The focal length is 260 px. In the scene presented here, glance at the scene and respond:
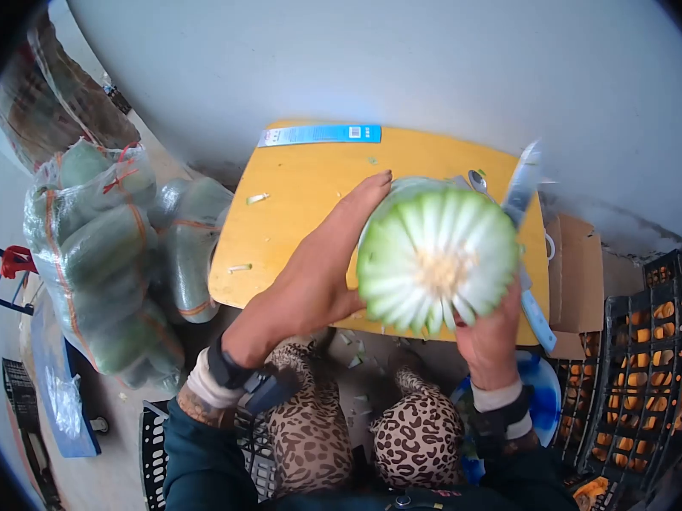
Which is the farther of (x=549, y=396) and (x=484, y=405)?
(x=549, y=396)

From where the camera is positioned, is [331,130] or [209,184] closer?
[331,130]

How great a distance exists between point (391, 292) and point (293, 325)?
0.286 ft

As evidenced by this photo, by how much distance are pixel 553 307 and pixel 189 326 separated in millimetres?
853

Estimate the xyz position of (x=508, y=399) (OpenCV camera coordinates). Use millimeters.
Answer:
(180, 155, 208)

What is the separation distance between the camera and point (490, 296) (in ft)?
0.561

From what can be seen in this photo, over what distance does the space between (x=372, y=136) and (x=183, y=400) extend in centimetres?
52.5

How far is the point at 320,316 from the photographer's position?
0.674 ft

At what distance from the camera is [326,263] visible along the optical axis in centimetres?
18.9

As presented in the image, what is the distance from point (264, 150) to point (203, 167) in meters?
0.395

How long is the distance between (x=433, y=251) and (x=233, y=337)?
0.189m

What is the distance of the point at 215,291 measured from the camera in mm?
401

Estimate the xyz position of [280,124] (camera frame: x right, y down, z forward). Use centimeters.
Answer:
(-13.4, -28.4, 51.0)

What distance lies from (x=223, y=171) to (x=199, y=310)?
1.530ft

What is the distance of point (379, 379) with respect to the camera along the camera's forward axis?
0.605 metres

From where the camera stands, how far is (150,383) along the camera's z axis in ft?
1.742

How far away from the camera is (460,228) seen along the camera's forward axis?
15.1 cm

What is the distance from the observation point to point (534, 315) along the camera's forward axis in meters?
0.329

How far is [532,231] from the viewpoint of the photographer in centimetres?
39.1

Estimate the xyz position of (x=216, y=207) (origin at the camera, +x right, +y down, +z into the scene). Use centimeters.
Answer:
(-29.5, -11.4, 56.4)
